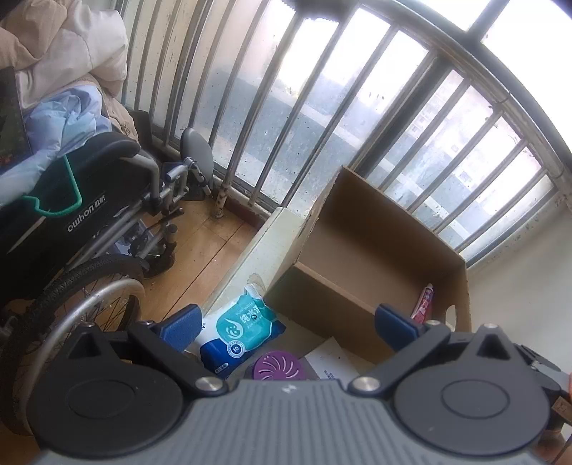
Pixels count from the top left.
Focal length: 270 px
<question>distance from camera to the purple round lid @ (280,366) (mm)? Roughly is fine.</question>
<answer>305 millimeters</answer>
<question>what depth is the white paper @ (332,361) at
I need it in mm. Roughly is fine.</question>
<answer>355 millimeters</answer>
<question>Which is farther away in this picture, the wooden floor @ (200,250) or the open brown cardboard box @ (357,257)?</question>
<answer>The wooden floor</answer>
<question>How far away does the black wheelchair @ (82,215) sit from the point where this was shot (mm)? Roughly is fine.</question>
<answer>322 millimeters</answer>
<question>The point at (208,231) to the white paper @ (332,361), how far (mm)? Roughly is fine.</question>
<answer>836 millimeters</answer>
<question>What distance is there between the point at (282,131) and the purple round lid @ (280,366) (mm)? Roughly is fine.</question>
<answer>779 millimeters</answer>
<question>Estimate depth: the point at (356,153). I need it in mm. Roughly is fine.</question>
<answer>841 millimeters</answer>
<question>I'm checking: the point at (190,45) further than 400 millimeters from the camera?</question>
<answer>Yep</answer>
